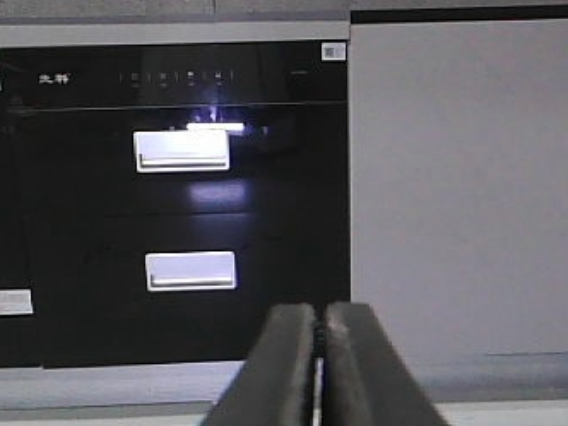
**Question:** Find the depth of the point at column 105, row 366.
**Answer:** 166.5 centimetres

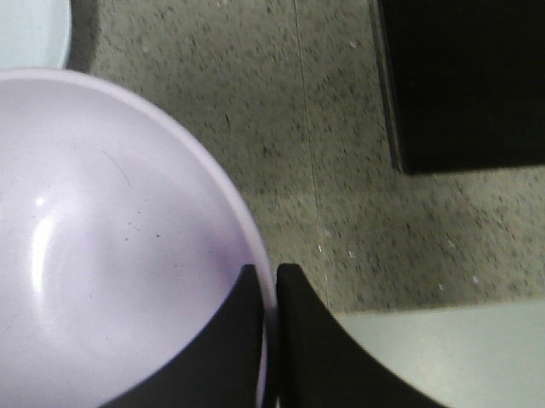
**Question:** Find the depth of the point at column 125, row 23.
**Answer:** 30.6 centimetres

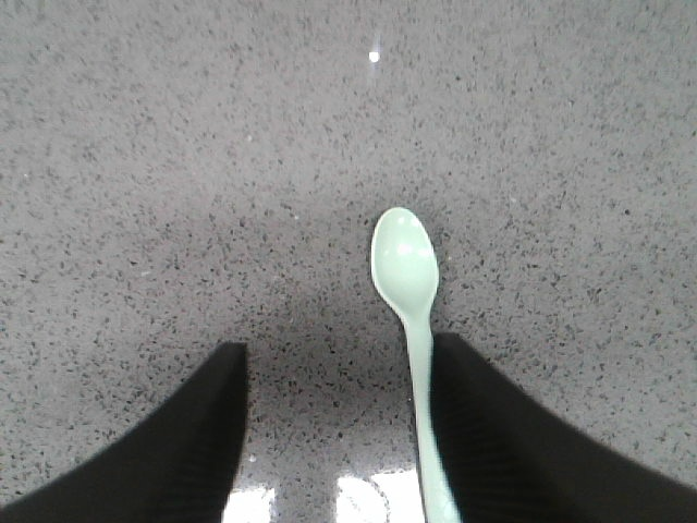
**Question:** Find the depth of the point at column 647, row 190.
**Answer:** 29.0 centimetres

